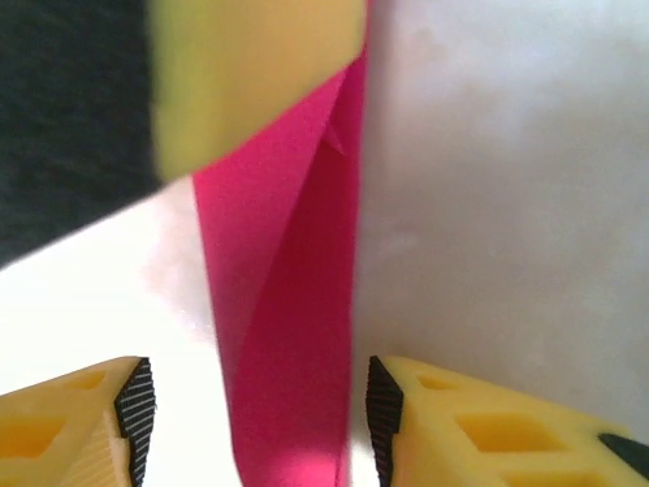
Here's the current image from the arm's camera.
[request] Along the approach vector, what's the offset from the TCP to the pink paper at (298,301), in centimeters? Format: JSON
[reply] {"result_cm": 1}
